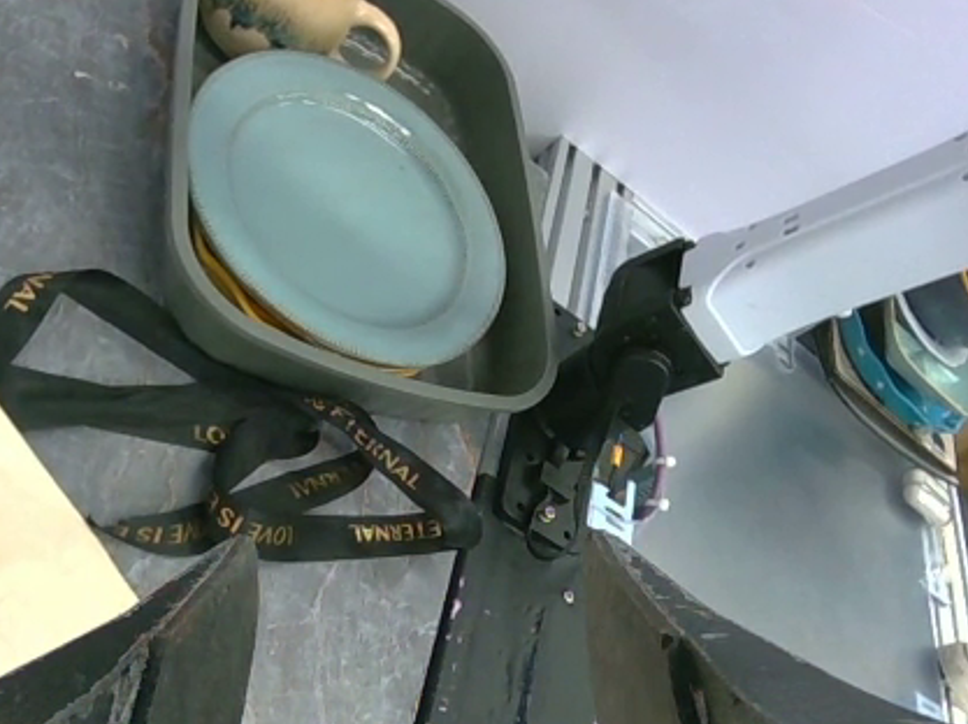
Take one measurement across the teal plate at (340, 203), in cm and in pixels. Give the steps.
Actual size ≈ 21.8 cm
Opposite edges: (195, 100), (493, 317)
Size in pixels = √((493 - 195)² + (317 - 100)²) = 369 px
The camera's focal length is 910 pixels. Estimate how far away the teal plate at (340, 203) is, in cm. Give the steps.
Depth = focal length × actual size / size in pixels = 910 × 21.8 / 369 = 53.8 cm
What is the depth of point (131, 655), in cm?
9.4
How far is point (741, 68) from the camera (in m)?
0.74
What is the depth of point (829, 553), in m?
0.78
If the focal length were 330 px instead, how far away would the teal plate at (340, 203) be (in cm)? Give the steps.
Depth = focal length × actual size / size in pixels = 330 × 21.8 / 369 = 19.5 cm
